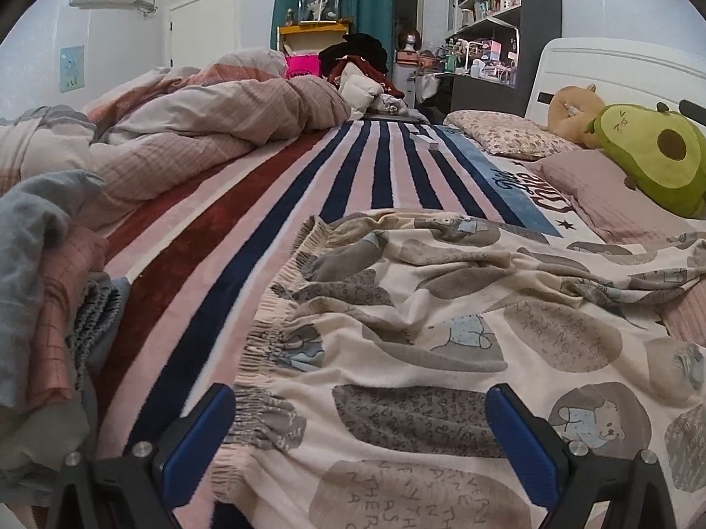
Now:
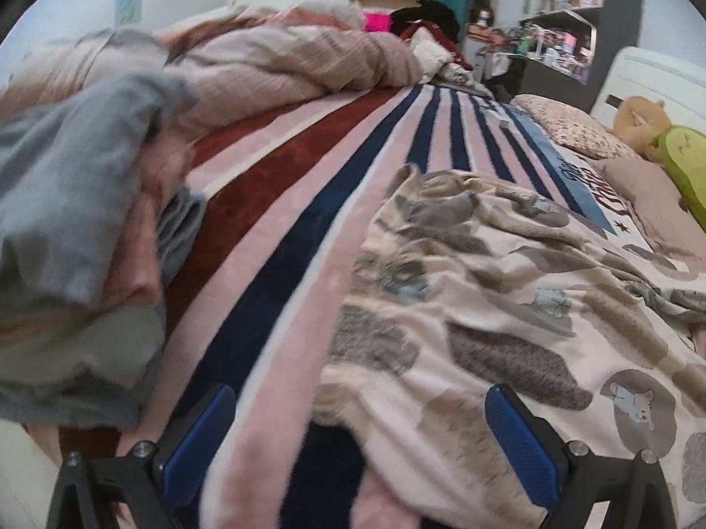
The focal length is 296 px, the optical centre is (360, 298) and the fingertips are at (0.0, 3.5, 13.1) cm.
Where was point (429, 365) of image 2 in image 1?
[319, 438]
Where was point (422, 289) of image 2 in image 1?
[316, 354]
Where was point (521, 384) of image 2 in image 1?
[437, 441]
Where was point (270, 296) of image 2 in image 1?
[180, 379]
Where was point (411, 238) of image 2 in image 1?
[305, 299]
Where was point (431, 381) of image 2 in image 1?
[320, 455]
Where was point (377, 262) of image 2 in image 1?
[269, 333]
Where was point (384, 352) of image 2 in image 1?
[269, 430]
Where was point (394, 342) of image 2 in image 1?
[282, 417]
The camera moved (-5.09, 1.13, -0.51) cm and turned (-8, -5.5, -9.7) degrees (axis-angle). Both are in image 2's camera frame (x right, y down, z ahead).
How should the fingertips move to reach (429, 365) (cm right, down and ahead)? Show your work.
Match in image 1: (319, 438)
Lens distortion: too large to triangulate
Depth by eye ≈ 14.3 cm
Right of the camera ≈ 3.5 cm
Down from the camera ≈ 3.4 cm
Offset = (right, down, depth) - fingertips = (3.5, 3.4, 14.3) - (0.0, 3.5, 13.1) = (3.5, -0.1, 1.2) cm
If I closed now, would that point be between the fingertips? maybe
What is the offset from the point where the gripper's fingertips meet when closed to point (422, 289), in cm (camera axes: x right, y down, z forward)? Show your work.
Match in image 1: (316, 354)
Lens distortion: small
With the camera's turn undone = (316, 354) rotated by (8, 5.5, 9.7) degrees = (340, 306)
Shift in x = 340 - 422 = -82 px
Pixels from centre = 340 - 360 = -20 px
Depth = (focal length × move right - pixels from centre × move ahead) / shift = (296 × (-5.09) - (-20) × (-0.51)) / (-82) = (-1506.64 - 10.2) / (-82) = -1516.84 / (-82) = 18.5 cm
Right of the camera = (x - centre x) × depth / focal length = (422 - 360) × 18.5 / 296 = 3.9 cm
Down from the camera = (y - centre y) × depth / focal length = (289 - 298) × 18.5 / 296 = -0.6 cm
Offset = (right, down, depth) - fingertips = (3.9, -0.6, 18.5) - (0.0, 3.5, 13.1) = (3.9, -4.1, 5.4) cm
If I closed now, would that point be between the fingertips? no
